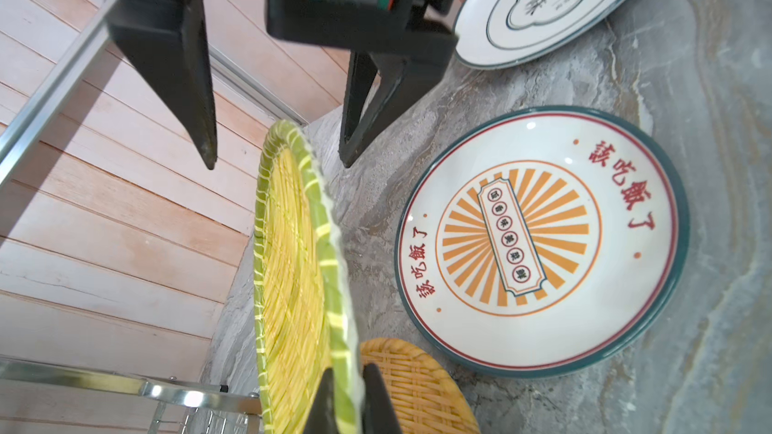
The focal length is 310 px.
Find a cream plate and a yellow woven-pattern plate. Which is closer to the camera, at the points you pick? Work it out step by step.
Cream plate: pixel (541, 240), depth ≈ 22.7 cm
Yellow woven-pattern plate: pixel (305, 325), depth ≈ 15.6 cm
Depths: 15.6 < 22.7
Closer to the camera: yellow woven-pattern plate
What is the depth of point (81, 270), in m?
0.50
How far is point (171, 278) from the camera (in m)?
0.57
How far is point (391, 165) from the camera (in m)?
0.40
